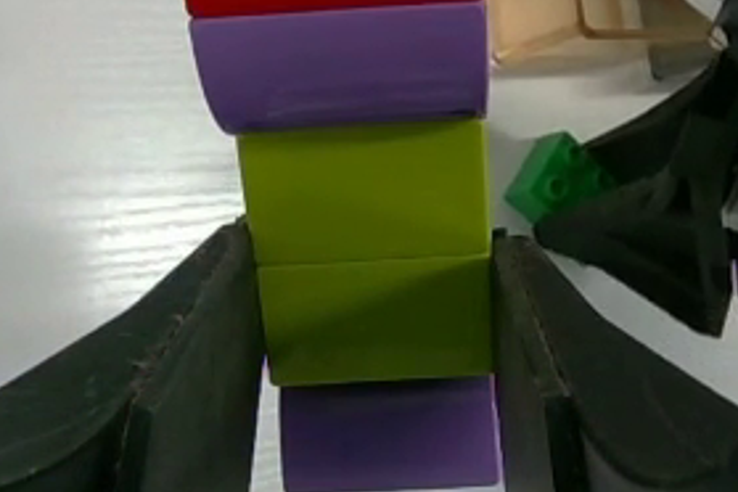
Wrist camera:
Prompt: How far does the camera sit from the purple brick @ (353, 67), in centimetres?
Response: It's roughly 11.3 cm from the lens.

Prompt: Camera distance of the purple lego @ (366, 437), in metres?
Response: The camera is 0.146 m from the purple lego @ (366, 437).

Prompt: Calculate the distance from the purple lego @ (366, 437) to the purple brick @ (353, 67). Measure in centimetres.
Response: 6.0 cm

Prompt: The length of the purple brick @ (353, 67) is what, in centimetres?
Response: 3.1 cm end to end.

